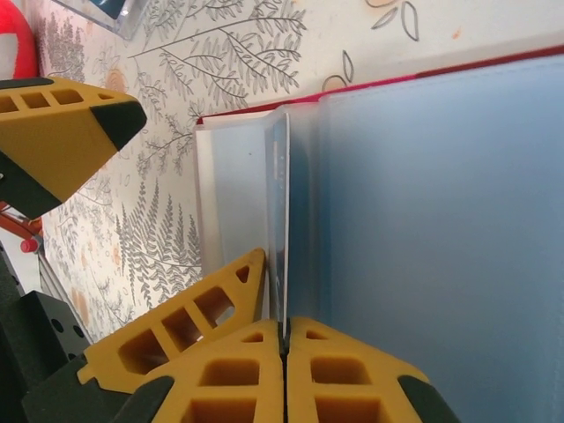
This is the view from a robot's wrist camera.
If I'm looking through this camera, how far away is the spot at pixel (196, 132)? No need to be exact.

7 inches

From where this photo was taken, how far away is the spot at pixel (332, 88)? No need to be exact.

4 inches

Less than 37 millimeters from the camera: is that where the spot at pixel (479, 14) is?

no

